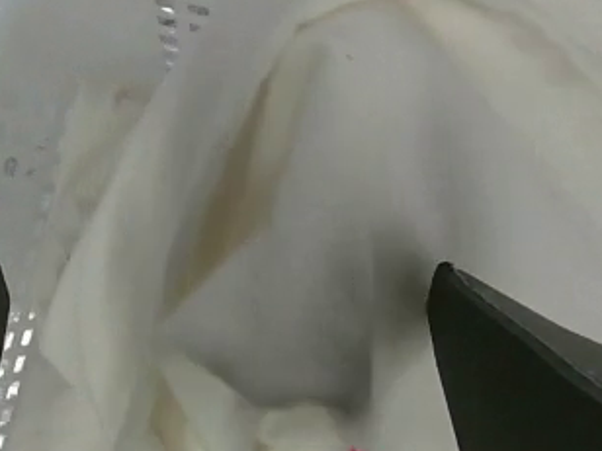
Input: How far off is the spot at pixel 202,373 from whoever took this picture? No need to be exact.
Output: approx. 16 centimetres
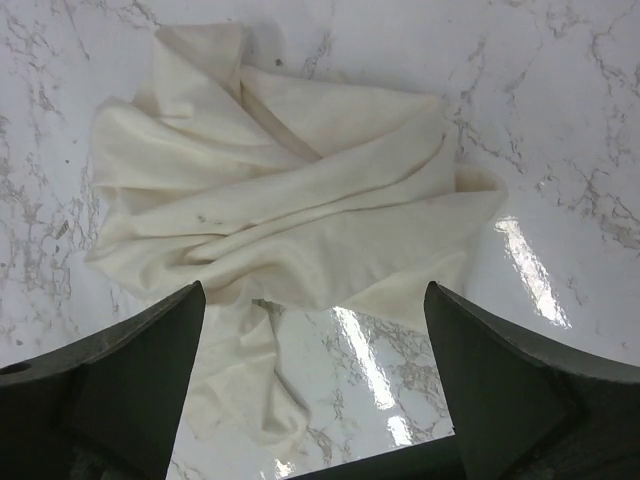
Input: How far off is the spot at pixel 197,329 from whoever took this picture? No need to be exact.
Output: approx. 14 centimetres
